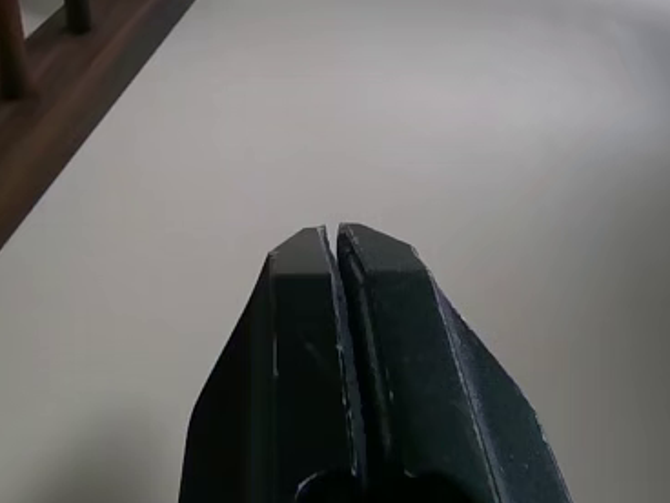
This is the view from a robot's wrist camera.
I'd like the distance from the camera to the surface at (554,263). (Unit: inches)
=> That's 7.2in.
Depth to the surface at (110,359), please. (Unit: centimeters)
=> Estimated at 14.4cm.
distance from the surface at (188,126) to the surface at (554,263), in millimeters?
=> About 106mm, straight-line.
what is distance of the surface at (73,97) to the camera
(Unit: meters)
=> 0.185m.
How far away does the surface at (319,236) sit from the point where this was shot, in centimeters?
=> The camera is 9.5cm from the surface at (319,236).
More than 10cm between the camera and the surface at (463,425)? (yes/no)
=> no
